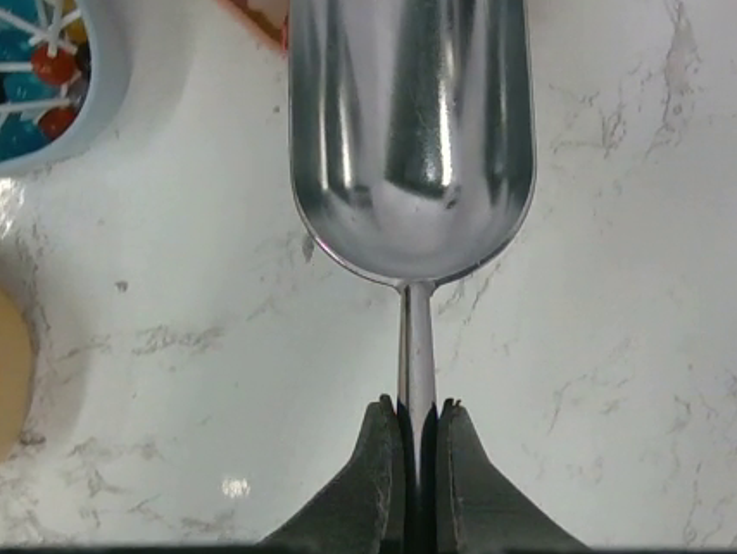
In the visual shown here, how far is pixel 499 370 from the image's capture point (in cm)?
31.8

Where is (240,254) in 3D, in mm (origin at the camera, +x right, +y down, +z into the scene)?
(-54, -9, 300)

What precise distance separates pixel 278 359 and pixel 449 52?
19.8 centimetres

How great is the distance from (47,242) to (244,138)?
0.092m

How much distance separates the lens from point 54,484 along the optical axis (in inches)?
12.36

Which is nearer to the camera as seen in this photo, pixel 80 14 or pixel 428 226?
pixel 428 226

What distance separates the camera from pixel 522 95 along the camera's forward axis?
148 millimetres

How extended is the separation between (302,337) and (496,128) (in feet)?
0.603

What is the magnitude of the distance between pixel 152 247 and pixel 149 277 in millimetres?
13

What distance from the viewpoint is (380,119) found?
5.57 inches

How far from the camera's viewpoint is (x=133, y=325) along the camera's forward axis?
0.993 ft

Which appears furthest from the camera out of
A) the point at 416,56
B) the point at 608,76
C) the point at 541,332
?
the point at 541,332

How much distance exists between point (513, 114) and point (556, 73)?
0.542ft

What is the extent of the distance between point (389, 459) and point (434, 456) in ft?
0.054

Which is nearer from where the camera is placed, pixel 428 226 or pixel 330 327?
pixel 428 226

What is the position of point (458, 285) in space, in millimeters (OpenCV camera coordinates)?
(41, 4, 308)

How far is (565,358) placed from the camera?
320mm

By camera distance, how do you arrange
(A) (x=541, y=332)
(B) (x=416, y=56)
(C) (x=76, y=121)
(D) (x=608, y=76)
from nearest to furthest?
(B) (x=416, y=56) < (C) (x=76, y=121) < (D) (x=608, y=76) < (A) (x=541, y=332)

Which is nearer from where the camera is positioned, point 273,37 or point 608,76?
point 273,37

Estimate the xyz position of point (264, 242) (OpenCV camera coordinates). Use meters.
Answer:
(-0.044, -0.014, 0.300)

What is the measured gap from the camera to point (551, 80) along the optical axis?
0.966ft

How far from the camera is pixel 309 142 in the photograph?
0.149 m

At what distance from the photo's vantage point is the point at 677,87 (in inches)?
11.75
